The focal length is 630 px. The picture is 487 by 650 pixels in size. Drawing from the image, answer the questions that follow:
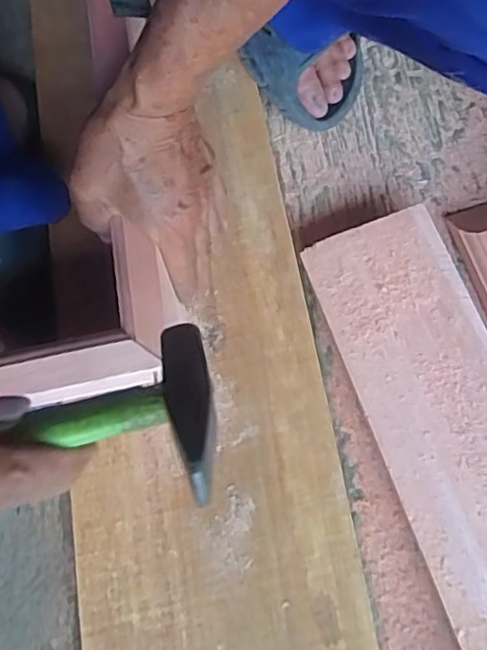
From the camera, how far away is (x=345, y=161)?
538 mm

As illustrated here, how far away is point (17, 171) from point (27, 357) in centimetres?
14.0

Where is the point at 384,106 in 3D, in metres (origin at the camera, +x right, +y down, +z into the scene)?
(0.131, -0.203, 0.546)

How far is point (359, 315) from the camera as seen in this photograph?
48.7 cm

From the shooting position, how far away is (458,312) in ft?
1.58

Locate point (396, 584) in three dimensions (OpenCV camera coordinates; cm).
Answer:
(11.0, 17.4, 49.0)

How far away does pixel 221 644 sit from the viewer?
461 mm

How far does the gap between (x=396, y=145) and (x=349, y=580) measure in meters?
0.34

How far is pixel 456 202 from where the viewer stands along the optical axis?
1.741 feet

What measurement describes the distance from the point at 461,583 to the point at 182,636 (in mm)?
187

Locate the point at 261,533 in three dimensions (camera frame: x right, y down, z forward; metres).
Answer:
(0.014, 0.133, 0.468)

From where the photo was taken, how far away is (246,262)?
0.49 metres

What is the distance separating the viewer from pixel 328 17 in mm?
425

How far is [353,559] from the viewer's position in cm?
46.2

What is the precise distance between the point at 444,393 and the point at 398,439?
0.156 feet

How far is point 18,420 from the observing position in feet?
0.88

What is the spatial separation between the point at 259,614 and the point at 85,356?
211 millimetres
